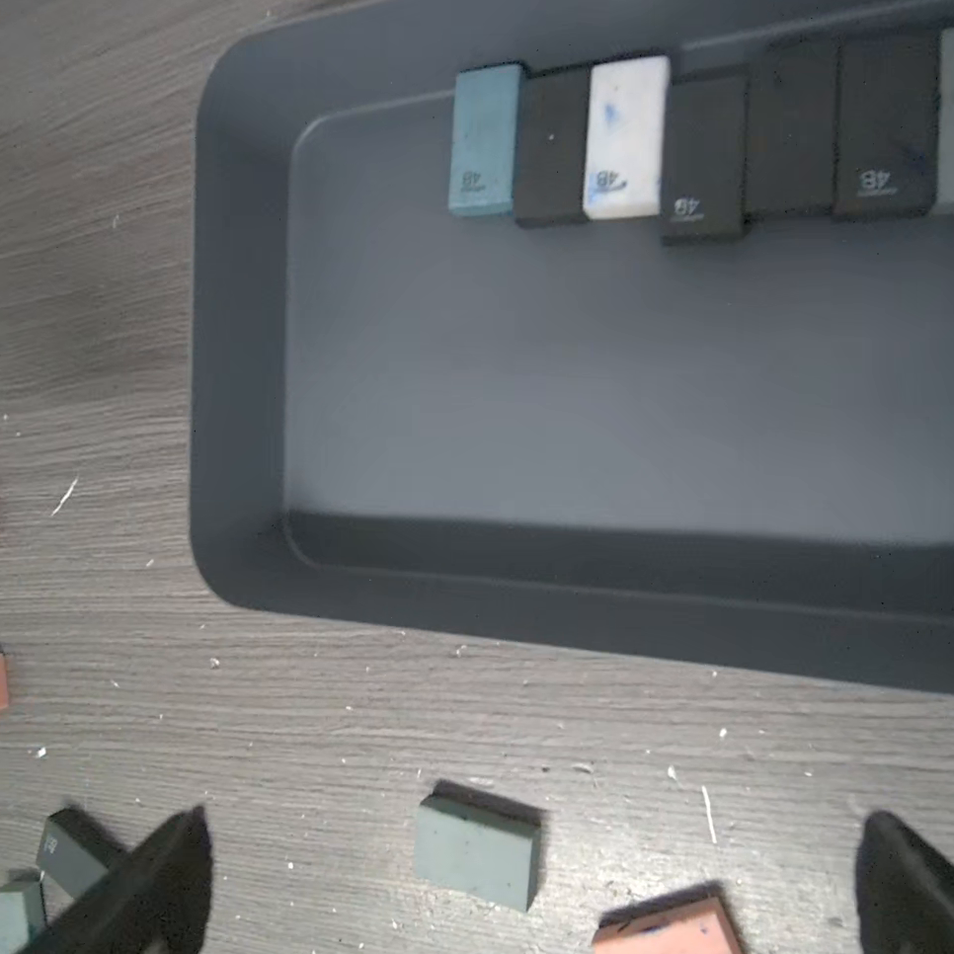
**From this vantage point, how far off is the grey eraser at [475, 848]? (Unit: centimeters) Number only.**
23.2

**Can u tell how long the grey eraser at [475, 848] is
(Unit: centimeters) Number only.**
4.5

